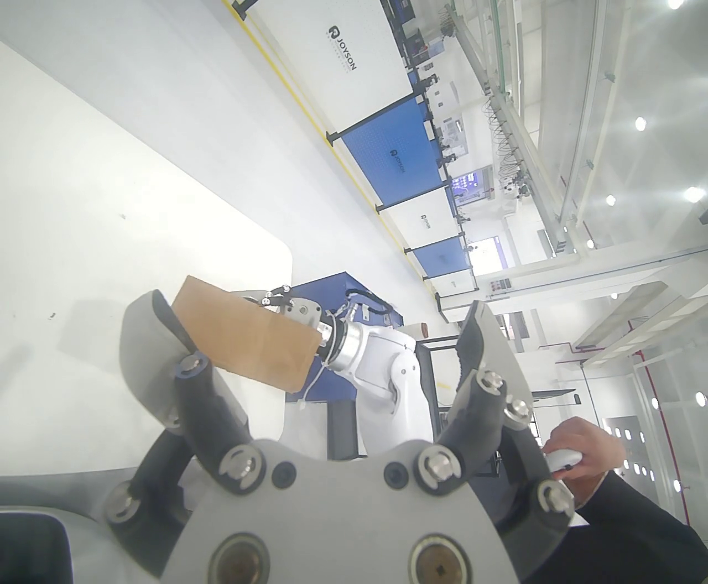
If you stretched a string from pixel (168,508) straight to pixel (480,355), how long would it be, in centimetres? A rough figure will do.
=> It's about 11 cm.
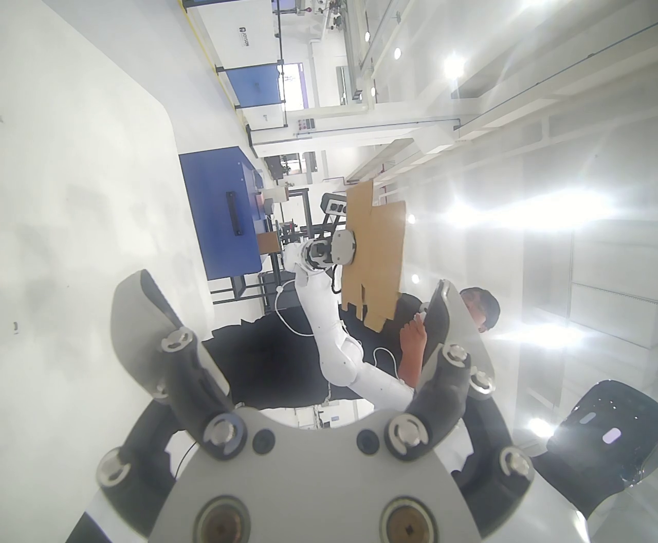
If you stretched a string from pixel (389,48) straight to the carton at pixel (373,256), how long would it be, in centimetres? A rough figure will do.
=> It's about 715 cm.
